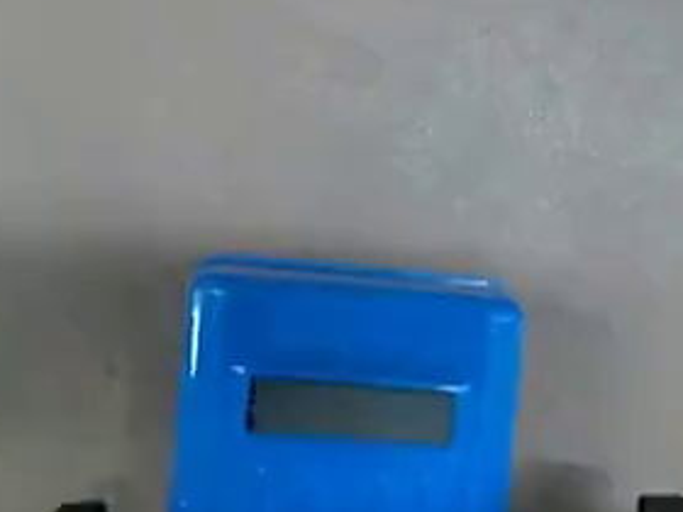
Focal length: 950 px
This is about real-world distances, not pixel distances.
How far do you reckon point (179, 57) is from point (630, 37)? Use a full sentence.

As the crow flies, point (179, 57) to point (630, 37) is 3.3 in.

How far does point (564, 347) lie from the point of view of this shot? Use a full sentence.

The distance between the lens and point (564, 347) is 6.8 in.

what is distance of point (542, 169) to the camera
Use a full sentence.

Point (542, 169) sits 6.7 in from the camera.

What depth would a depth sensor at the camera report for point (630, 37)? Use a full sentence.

The camera depth at point (630, 37) is 6.7 in.

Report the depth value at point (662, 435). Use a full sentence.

Point (662, 435) lies at roughly 6.8 in from the camera.

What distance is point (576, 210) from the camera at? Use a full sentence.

The camera sees point (576, 210) at a depth of 6.7 in.

